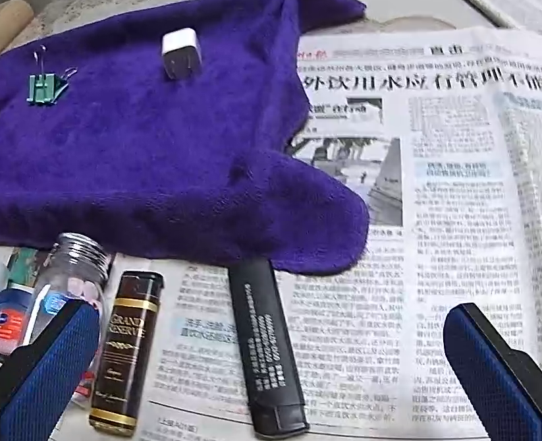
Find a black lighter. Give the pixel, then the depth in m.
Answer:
[268,352], 0.158 m

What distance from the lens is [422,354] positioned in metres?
0.154

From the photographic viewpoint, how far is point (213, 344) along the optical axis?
0.575 feet

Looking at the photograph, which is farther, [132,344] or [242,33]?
[242,33]

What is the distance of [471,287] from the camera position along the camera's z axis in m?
0.164

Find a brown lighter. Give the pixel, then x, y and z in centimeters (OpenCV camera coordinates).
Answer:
(126, 352), at (-6.5, 6.1, 17.0)

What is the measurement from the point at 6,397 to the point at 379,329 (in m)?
0.141

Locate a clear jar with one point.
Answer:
(74, 276)

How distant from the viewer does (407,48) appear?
265 millimetres

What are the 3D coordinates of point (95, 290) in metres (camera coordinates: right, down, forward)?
(-0.085, 0.035, 0.184)

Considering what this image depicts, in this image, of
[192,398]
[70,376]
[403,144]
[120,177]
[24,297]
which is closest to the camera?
[70,376]

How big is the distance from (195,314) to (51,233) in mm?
100

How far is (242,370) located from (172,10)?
0.288 meters

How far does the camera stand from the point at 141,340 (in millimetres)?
174

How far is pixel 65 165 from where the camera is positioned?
10.25 inches

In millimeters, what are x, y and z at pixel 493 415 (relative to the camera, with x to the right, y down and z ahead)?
(52, 47, 78)

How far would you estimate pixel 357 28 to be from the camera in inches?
11.54

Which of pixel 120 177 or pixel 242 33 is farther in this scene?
pixel 242 33

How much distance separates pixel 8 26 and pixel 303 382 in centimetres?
63.0

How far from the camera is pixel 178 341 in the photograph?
179 millimetres
